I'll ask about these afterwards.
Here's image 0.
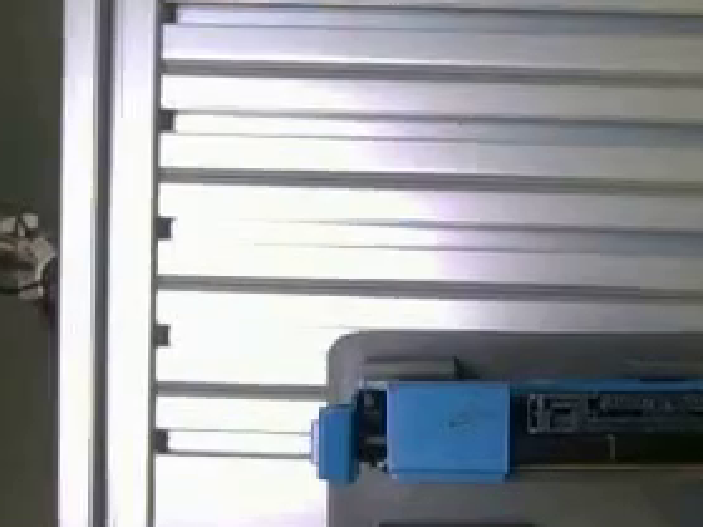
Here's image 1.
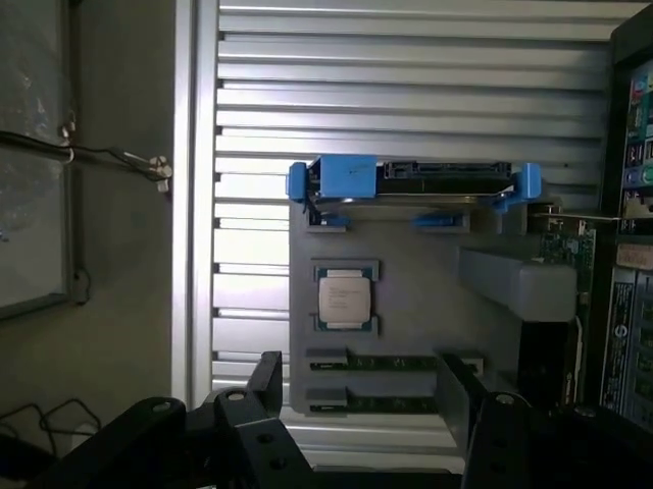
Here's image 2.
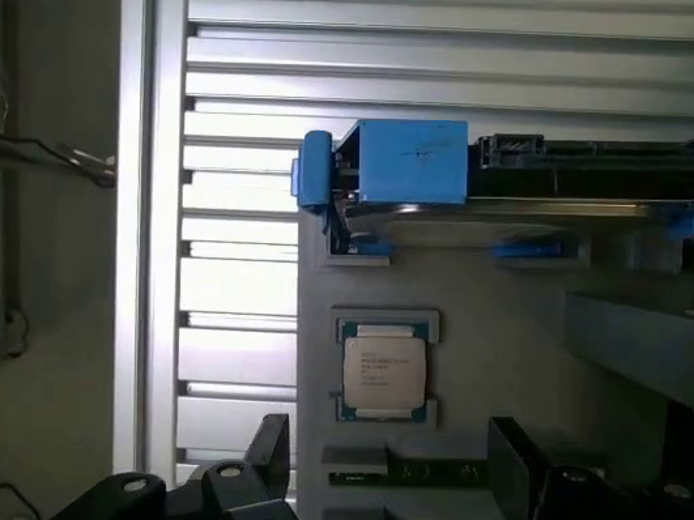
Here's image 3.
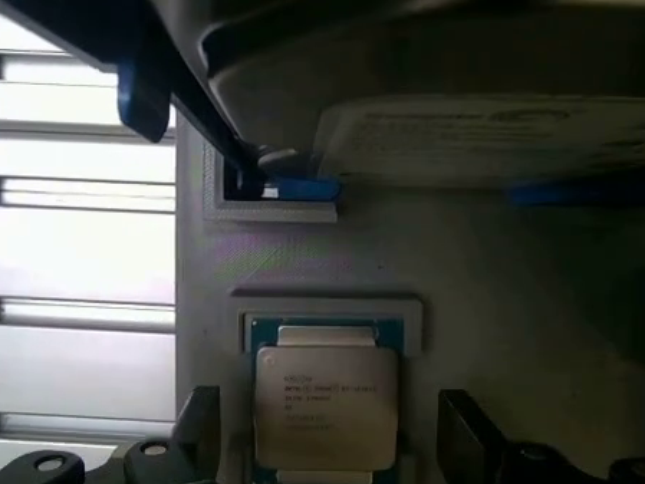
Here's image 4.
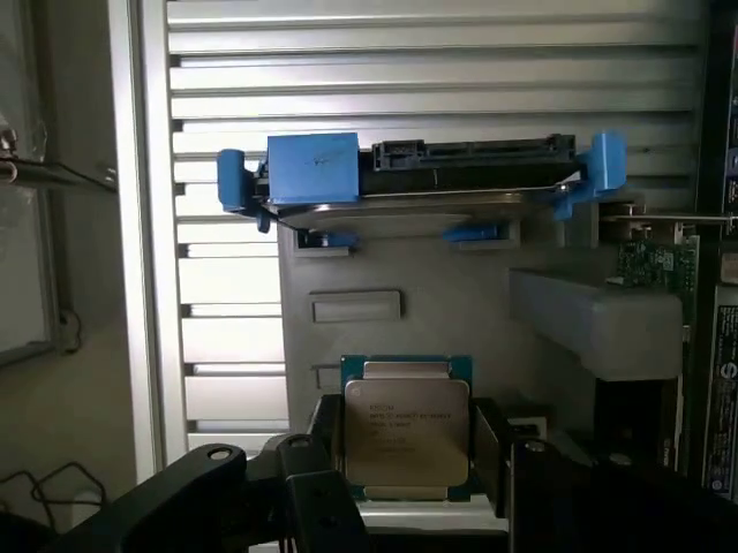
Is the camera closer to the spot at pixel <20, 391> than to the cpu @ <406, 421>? No.
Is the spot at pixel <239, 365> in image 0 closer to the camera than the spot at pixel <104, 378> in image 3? No.
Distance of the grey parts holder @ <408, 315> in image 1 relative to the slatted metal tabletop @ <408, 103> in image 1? 181mm.
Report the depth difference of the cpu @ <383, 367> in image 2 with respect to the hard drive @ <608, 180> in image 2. 137mm.
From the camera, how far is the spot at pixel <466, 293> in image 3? 180mm.
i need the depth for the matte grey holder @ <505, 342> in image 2 277mm.
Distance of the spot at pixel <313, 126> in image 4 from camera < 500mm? Yes.
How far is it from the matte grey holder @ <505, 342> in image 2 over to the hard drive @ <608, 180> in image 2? 164mm.
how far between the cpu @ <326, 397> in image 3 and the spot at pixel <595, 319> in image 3 88mm.
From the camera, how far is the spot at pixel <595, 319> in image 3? 183mm.
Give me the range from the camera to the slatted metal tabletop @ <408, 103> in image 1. 340mm.
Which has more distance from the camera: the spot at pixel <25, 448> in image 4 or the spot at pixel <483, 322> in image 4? The spot at pixel <25, 448> in image 4.
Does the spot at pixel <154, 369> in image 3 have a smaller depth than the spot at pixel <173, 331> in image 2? Yes.
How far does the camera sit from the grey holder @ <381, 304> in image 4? 278mm.
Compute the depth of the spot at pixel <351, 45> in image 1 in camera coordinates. 338mm.
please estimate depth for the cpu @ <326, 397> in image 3 167mm.
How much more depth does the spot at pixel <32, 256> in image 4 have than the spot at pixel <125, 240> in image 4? 715mm.
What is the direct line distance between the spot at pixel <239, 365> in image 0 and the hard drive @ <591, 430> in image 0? 191mm.
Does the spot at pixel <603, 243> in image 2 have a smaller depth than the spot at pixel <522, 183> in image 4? No.
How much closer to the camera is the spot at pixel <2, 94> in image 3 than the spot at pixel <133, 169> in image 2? 109mm.
